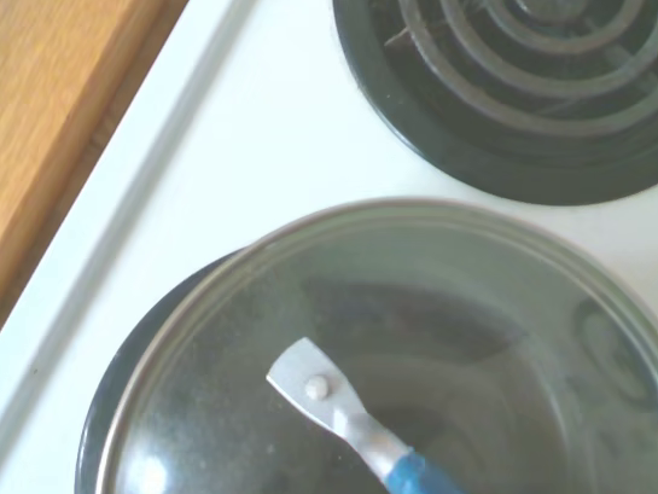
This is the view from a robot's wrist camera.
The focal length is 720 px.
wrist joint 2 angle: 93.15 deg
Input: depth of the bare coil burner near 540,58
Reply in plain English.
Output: I'd say 11.4 in.
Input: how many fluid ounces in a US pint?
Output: 16 fluid ounces
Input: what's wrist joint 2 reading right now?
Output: 93.15 deg
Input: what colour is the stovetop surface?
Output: White
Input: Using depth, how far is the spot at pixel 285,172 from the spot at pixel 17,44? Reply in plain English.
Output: Approximately 4.5 in.
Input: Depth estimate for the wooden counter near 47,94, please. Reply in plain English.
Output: Estimated at 11.2 in.
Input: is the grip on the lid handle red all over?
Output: No, the part in view is blue and silver.
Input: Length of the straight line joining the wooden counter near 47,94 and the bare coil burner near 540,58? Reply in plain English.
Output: I'd say 7.6 in.
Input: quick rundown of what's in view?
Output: A stovetop with a coil burner, a pan with a clear lid that has a handle, and a wooden surface at the edge.
